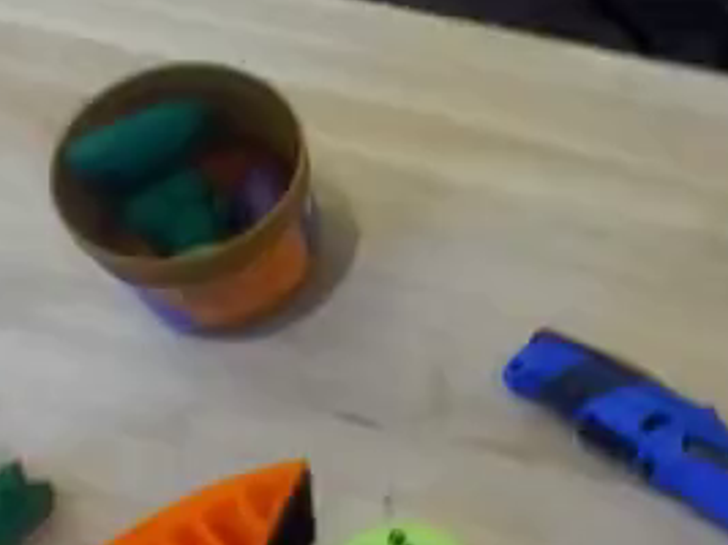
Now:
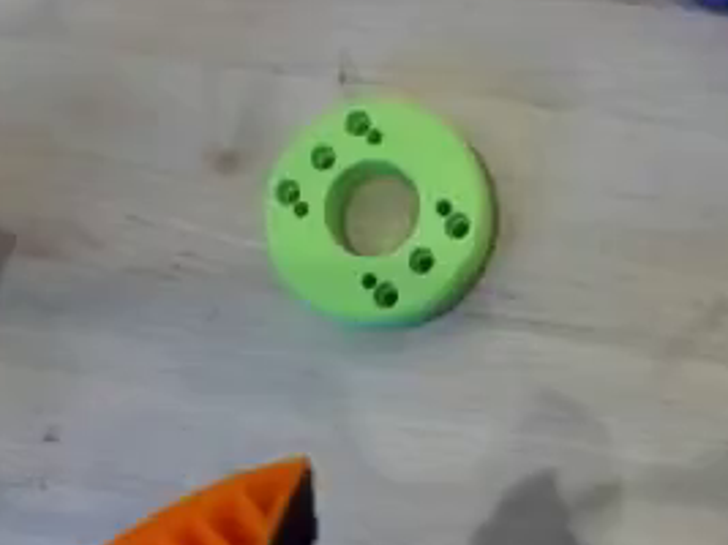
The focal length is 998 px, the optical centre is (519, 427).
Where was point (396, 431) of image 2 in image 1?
out of view
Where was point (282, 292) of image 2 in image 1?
out of view
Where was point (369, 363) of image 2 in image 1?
out of view
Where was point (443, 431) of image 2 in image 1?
out of view
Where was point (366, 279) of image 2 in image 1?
out of view
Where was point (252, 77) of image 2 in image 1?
[321, 493]
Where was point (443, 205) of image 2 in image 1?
out of view
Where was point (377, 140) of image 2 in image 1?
out of view
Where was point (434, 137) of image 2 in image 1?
out of view
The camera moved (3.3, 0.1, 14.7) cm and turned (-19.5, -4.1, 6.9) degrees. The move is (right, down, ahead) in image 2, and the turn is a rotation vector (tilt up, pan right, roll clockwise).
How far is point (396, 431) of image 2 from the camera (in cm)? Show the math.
Same point in image 1: out of view, so can't triangulate
Estimated depth ≈ 41.0 cm
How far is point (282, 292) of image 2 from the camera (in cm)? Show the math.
Same point in image 1: out of view, so can't triangulate
Estimated depth ≈ 41.8 cm
